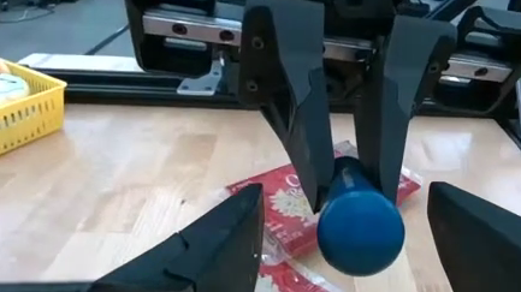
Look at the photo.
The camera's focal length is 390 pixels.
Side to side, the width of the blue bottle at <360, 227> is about 1.9 centimeters.
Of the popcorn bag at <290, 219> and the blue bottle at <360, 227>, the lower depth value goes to the blue bottle.
